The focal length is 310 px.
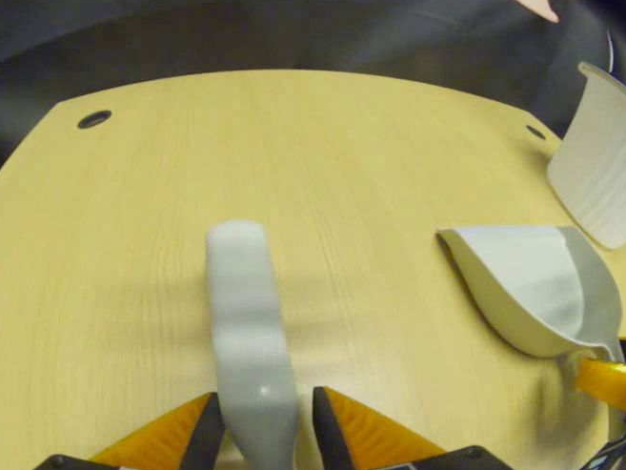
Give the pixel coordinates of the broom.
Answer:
[252,349]

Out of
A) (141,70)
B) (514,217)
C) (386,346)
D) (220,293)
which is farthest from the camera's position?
(141,70)

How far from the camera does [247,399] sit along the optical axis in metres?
0.118

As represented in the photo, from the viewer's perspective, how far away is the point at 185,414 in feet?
0.350

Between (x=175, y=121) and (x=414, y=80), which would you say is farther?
(x=414, y=80)

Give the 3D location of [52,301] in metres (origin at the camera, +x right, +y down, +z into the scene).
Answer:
(-0.217, 0.060, 0.186)

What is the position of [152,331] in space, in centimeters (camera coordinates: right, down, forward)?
(-11.4, 7.8, 19.1)

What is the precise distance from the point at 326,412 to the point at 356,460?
42 mm

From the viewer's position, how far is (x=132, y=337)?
0.606ft

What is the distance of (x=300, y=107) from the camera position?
1.441 feet

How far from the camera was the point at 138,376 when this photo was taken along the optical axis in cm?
16.5

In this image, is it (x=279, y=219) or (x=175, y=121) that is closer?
(x=279, y=219)

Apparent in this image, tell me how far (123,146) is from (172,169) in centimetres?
10.9

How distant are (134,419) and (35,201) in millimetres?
309

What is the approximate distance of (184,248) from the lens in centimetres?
24.5

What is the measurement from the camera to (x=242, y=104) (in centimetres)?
42.9

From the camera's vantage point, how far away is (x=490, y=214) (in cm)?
34.1

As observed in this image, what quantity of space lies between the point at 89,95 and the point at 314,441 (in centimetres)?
73.9
